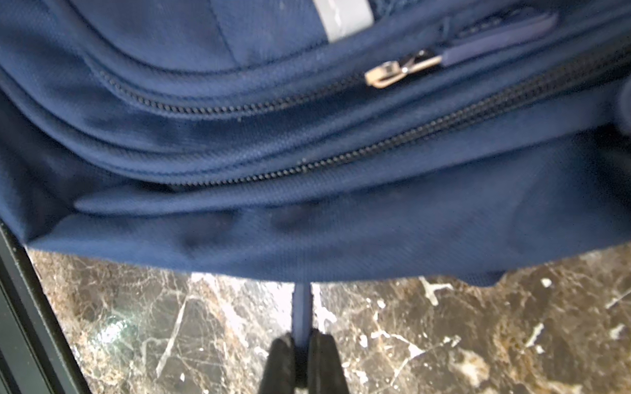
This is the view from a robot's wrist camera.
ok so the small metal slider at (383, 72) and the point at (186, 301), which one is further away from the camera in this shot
the point at (186, 301)
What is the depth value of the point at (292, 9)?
about 2.8 inches
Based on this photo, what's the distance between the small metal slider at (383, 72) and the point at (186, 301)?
about 5.6 inches
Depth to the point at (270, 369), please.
about 3.2 inches
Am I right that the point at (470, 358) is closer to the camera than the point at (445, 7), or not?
no
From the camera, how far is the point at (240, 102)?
about 3.0 inches
